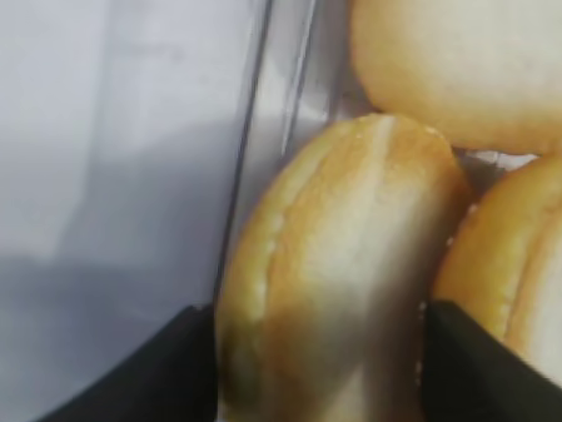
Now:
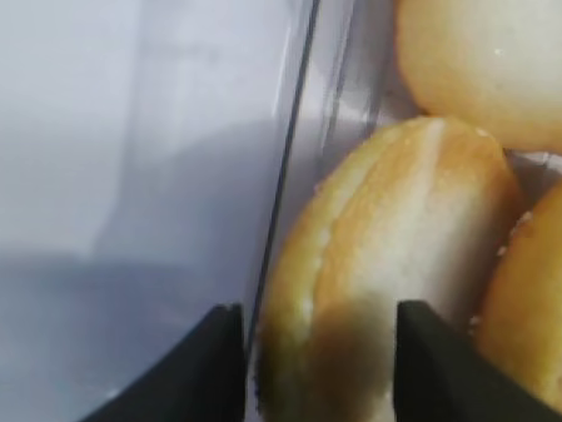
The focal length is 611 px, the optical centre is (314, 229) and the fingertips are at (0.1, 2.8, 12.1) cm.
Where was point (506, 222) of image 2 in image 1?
[455, 215]
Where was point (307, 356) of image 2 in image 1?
[261, 334]
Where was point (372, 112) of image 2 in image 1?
[330, 112]
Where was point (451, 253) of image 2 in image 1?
[401, 243]
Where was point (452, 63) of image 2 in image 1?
[403, 64]
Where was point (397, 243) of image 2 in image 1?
[349, 232]
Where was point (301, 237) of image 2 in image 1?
[256, 224]
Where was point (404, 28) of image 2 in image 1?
[358, 29]
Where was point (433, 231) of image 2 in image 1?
[384, 221]
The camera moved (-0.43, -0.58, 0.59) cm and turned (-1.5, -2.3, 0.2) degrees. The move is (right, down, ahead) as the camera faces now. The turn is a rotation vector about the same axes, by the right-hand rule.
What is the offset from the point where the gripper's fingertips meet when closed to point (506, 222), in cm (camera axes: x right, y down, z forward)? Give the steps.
Same point in image 1: (455, 215)
Lens distortion: small
With the camera's turn undone = (455, 215) rotated by (1.5, 2.3, -0.2) degrees = (481, 198)
Parallax in x = 481 - 506 = -25 px
Pixels from centre = 481 - 314 = 167 px
Depth = (focal length × move right - pixels from centre × move ahead) / parallax = (611 × (-0.43) - 167 × 0.59) / (-25) = (-262.73 - 98.53) / (-25) = -361.26 / (-25) = 14.5 cm
Right of the camera = (x - centre x) × depth / focal length = (506 - 314) × 14.5 / 611 = 4.6 cm
Down from the camera = (y - centre y) × depth / focal length = (222 - 229) × 14.5 / 611 = -0.2 cm
From the fingertips = (right, down, depth) - fingertips = (4.6, -0.2, 14.5) - (0.1, 2.8, 12.1) = (4.5, -3.0, 2.4) cm
Would closing now pinch that exact spot? no
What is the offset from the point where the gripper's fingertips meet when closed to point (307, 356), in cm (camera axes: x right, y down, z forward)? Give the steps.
Same point in image 1: (261, 334)
Lens distortion: small
With the camera's turn undone = (261, 334) rotated by (1.5, 2.3, -0.2) degrees = (286, 317)
Parallax in y = 317 - 356 = -39 px
Pixels from centre = 317 - 229 = 88 px
Depth = (focal length × move down - pixels from centre × move ahead) / parallax = (611 × (-0.58) - 88 × 0.59) / (-39) = (-354.38 - 51.92) / (-39) = -406.3 / (-39) = 10.4 cm
Right of the camera = (x - centre x) × depth / focal length = (307 - 314) × 10.4 / 611 = -0.1 cm
Down from the camera = (y - centre y) × depth / focal length = (356 - 229) × 10.4 / 611 = 2.2 cm
From the fingertips = (right, down, depth) - fingertips = (-0.1, 2.2, 10.4) - (0.1, 2.8, 12.1) = (-0.2, -0.6, -1.7) cm
Would closing now pinch that exact spot? maybe
